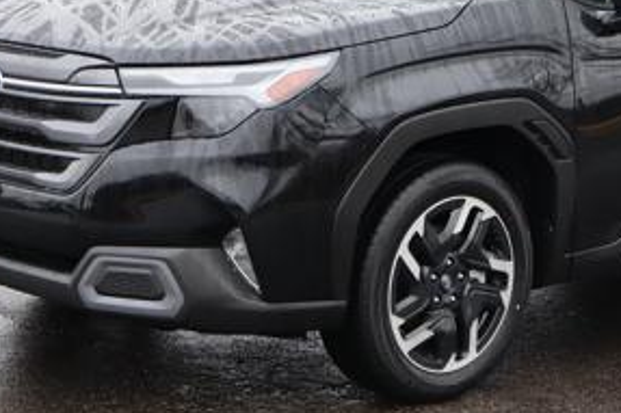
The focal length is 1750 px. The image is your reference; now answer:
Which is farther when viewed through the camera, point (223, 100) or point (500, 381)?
point (500, 381)

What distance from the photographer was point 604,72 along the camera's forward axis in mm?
5743

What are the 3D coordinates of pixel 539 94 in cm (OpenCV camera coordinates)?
(73, -36, 556)

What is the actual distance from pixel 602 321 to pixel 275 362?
1.44 m

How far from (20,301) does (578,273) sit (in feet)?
6.89

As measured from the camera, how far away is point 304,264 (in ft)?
16.8

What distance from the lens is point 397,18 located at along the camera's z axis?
5288 mm

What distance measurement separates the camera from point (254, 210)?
5.00m

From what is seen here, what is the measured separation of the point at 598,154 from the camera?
576 cm

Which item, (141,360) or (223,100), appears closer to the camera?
(223,100)

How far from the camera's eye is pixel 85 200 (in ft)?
16.4

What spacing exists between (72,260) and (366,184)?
875 mm

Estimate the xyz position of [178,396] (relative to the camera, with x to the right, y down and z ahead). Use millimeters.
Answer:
(-411, 596, 5576)

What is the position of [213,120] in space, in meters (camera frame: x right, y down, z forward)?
(-0.27, -0.24, 4.96)

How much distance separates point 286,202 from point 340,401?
0.86m

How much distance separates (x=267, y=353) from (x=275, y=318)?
1.00 m

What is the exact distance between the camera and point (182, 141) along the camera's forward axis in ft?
16.3

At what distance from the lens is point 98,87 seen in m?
4.97

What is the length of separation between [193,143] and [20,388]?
1138 millimetres

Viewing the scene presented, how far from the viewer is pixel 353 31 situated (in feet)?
17.0
